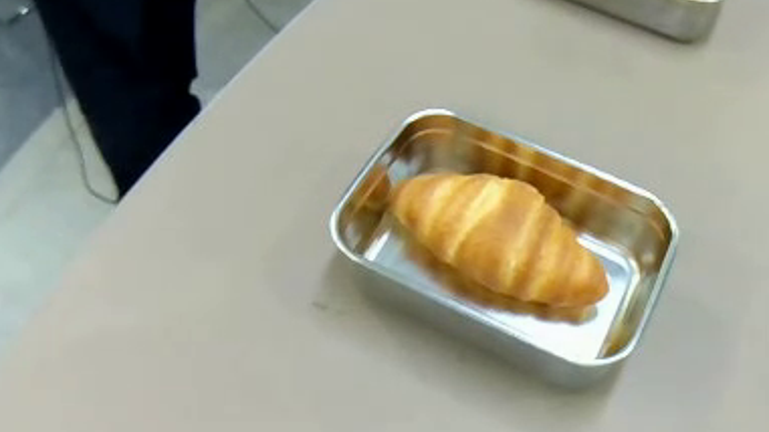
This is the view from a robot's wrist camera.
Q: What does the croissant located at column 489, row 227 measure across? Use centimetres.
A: 6.9 centimetres.
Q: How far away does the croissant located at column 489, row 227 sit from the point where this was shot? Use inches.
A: 16.9 inches.
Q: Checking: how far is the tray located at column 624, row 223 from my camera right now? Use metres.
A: 0.452 metres.
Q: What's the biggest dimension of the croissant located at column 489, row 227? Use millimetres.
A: 141 millimetres.
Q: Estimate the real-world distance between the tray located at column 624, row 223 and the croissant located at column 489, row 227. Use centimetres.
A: 8.8 centimetres.
